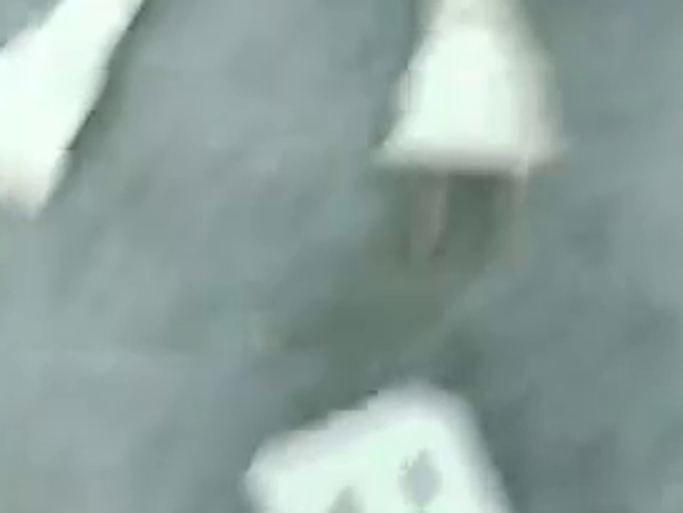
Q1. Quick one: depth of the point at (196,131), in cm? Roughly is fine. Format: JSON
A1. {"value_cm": 17}

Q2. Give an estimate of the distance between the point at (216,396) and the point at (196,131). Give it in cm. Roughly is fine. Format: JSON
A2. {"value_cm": 4}

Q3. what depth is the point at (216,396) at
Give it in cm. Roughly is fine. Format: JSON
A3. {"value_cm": 17}

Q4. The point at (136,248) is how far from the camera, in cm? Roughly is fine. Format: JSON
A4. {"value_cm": 17}

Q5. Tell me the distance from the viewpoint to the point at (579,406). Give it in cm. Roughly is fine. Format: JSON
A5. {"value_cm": 18}

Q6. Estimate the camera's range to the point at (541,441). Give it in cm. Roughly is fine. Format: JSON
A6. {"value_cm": 17}

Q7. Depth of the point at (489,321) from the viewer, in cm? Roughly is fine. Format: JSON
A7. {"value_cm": 18}

